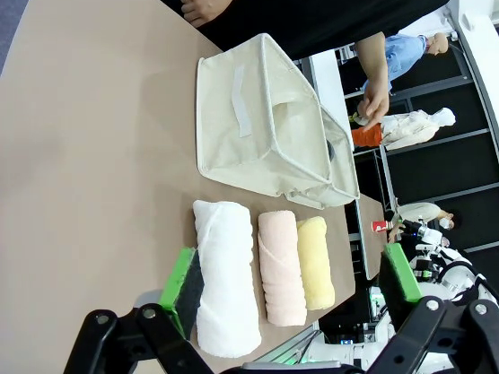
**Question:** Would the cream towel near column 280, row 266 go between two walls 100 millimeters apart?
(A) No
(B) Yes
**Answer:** B

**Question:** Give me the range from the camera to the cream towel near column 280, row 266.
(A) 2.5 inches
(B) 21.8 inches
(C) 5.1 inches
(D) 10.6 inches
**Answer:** B

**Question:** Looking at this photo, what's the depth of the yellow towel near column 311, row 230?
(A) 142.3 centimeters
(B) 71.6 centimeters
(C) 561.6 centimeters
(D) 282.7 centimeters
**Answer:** B

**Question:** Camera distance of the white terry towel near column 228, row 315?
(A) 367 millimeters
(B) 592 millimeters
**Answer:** A

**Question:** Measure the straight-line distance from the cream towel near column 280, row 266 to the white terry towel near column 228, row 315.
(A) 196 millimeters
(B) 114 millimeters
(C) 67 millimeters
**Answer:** A

